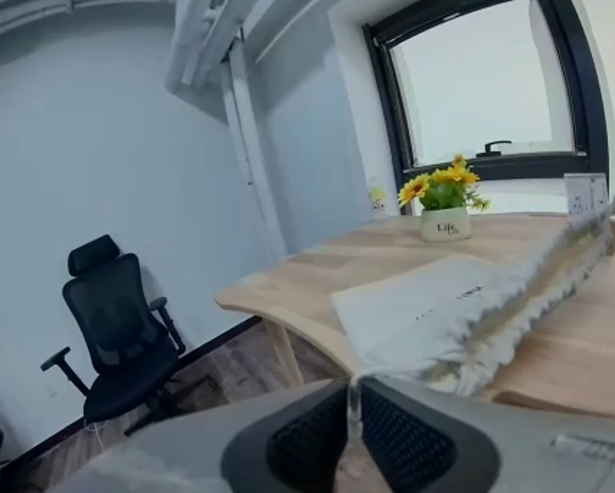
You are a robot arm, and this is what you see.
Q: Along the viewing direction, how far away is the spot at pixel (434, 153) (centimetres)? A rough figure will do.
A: 95 centimetres
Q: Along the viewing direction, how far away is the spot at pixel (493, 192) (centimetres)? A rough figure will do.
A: 75 centimetres
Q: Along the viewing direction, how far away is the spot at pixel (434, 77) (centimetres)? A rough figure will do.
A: 80 centimetres
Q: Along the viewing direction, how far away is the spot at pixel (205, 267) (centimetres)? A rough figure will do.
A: 157 centimetres
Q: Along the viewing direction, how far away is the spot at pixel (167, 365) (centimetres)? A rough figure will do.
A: 81 centimetres
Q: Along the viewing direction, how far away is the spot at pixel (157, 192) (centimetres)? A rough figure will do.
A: 137 centimetres
